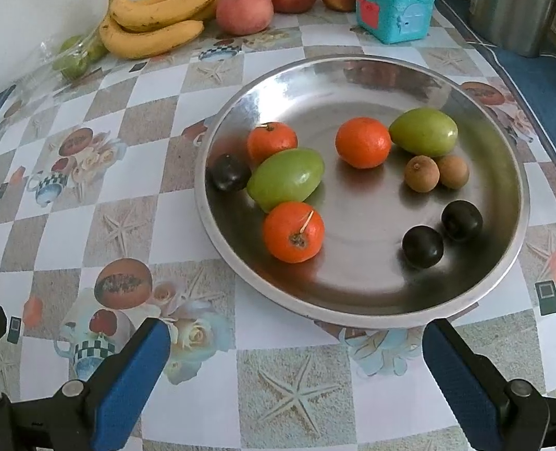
Q1. What's the depth of the steel dish @ column 494, row 269 in this frame? A rough figure will do. Answer in a sentence.
A1. The distance between the lens and the steel dish @ column 494, row 269 is 15 cm.

Q2. Give me the direct distance from the dark plums @ column 423, row 247 to the tablecloth @ column 295, row 447. A rough figure will do. Answer in a sentence.
A2. The distance from the dark plums @ column 423, row 247 to the tablecloth @ column 295, row 447 is 14 cm.

Q3. checking depth order, the tablecloth @ column 295, row 447 or the dark plums @ column 423, row 247 nearer the camera? Answer in a sentence.
A3. Of the tablecloth @ column 295, row 447 and the dark plums @ column 423, row 247, the camera is closer to the tablecloth.

Q4. What's the camera's distance to pixel column 85, row 334? A rough figure will do. Answer in a sentence.
A4. In this image, the depth of pixel column 85, row 334 is roughly 19 cm.

Q5. How far into the scene is pixel column 416, row 363, counting from the camera? A rough figure will do. Answer in a sentence.
A5. From where the picture was taken, pixel column 416, row 363 is about 16 cm away.

Q6. Please report the distance between the lens and pixel column 272, row 404. A rough figure will do. Answer in a sentence.
A6. Looking through the camera, pixel column 272, row 404 is about 16 cm away.

Q7. what depth is pixel column 74, row 304 at
A rough figure will do. Answer in a sentence.
A7. Measured from the camera, pixel column 74, row 304 is 21 cm away.

Q8. does the camera sit more than 40 cm from pixel column 546, row 249
A8. no

